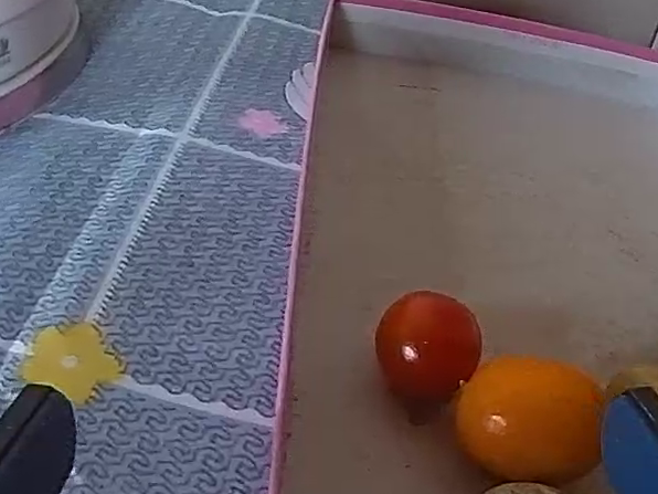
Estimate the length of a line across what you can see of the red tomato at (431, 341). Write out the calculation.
True size ≈ 3.0 cm
Edges: (386, 387), (466, 307)
Apparent size = √((466 - 386)² + (387 - 307)²) = 113 px
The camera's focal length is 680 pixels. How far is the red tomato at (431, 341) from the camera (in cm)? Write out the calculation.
Distance from the camera = focal length × true size / apparent size = 680 × 3.0 / 113 = 18.1 cm
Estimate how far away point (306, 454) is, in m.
0.163
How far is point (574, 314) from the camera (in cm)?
21.1
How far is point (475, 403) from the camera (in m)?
0.154
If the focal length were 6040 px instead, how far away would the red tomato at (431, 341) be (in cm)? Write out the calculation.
Distance from the camera = focal length × true size / apparent size = 6040 × 3.0 / 113 = 160.4 cm
